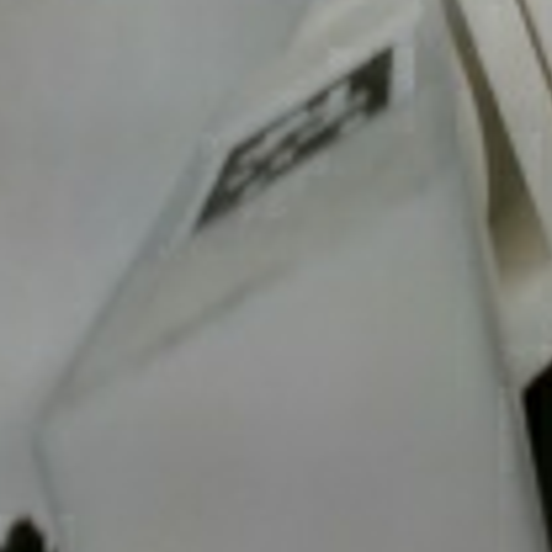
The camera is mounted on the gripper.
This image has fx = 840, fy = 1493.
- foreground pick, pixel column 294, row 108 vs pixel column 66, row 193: Pixel column 294, row 108.
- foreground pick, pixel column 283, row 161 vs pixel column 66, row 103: Pixel column 283, row 161.
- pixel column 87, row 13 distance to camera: 14.5 cm.
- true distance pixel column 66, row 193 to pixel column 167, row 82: 2.2 cm.
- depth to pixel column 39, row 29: 14.7 cm.
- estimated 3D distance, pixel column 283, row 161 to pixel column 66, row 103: 8.2 cm.
